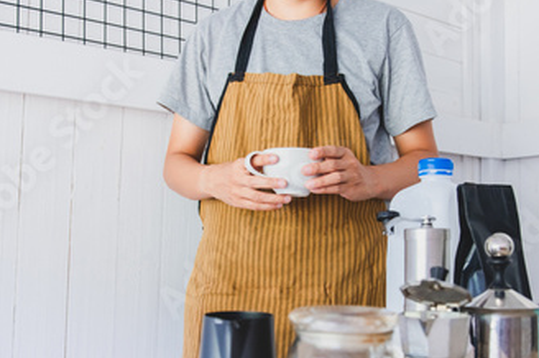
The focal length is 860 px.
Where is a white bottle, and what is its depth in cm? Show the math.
Position in the image: (411, 215)
Opposite edges: (388, 307), (446, 158)
Span in pixels = sqrt((446 - 388)**2 + (307 - 158)**2) = 160 px
Actual span ~ 21.2 cm
Distance = focal length * actual span / span in pixels = 860 * 21.2 / 160 = 114.0 cm
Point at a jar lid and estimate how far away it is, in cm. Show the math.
Position in the image: (344, 322)
Opposite edges: (290, 319), (396, 322)
Span in pixels = sqrt((396 - 290)**2 + (322 - 319)**2) = 106 px
Actual span ~ 9.7 cm
Distance = focal length * actual span / span in pixels = 860 * 9.7 / 106 = 78.7 cm
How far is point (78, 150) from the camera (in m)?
1.634
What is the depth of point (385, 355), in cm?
78.5
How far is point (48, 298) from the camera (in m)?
1.596
